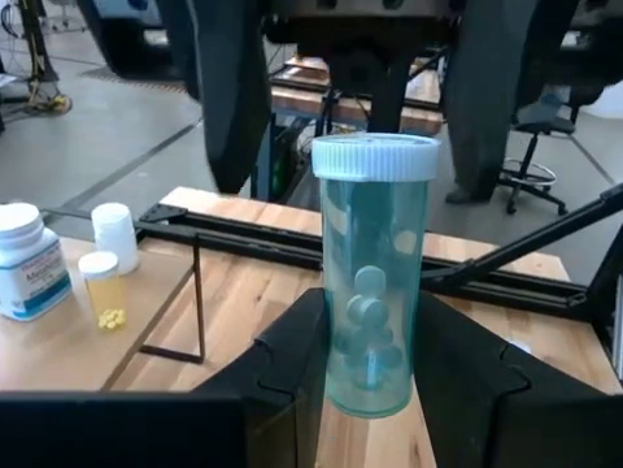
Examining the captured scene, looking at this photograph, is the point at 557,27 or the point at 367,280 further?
the point at 557,27

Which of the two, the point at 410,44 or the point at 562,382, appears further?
the point at 410,44

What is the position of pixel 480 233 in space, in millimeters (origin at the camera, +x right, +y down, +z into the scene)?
(994, -3, 2408)

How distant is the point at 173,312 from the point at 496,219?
7.944ft

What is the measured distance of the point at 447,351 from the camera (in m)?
0.075

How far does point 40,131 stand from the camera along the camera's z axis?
319.9cm

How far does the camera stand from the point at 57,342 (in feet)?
1.091

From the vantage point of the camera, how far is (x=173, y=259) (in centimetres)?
43.4

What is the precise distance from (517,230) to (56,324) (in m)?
2.571

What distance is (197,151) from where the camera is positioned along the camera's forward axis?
10.299ft

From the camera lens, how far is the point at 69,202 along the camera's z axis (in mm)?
2395

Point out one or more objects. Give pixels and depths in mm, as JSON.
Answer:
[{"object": "translucent green medicine bottle", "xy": [366, 272], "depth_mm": 92}]

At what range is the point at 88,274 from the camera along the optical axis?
31.8 cm

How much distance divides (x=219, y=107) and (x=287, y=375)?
0.067 m

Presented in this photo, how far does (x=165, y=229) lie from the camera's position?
2.325ft

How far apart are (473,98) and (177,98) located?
14.774 ft

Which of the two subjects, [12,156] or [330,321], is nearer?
[330,321]

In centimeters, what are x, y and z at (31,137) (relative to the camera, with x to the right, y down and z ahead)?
(-200.2, -69.3, 311.7)
